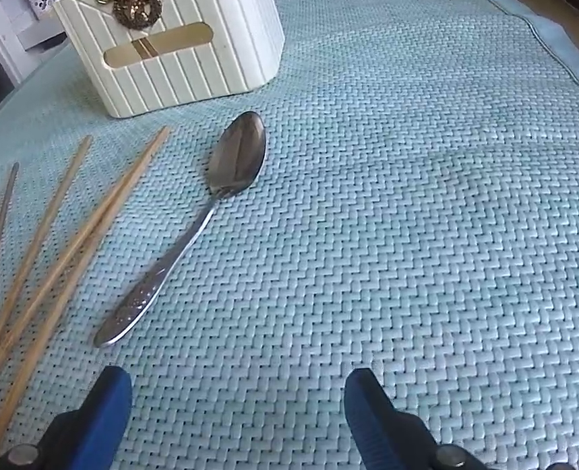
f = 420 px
Operator: What is the depth value of the spot at 408,372, in centimetres? Round it. Leave out the unit.
Robot: 14
Operator: Estimate the distance between the camera and the spot at 411,417. Answer in centimetres. Round it. Leave out the unit.
Robot: 9
Operator: Camera-wise, the spot at 340,98 or the spot at 418,378, which is closer?
Robot: spot at 418,378
Operator: What's the distance from my viewpoint to the spot at 283,180, in centimetres? Round it. Leave out the unit.
Robot: 23
Operator: Distance from the spot at 283,180 to the spot at 269,410, in centimetres? Round it. Leave out the unit.
Robot: 13
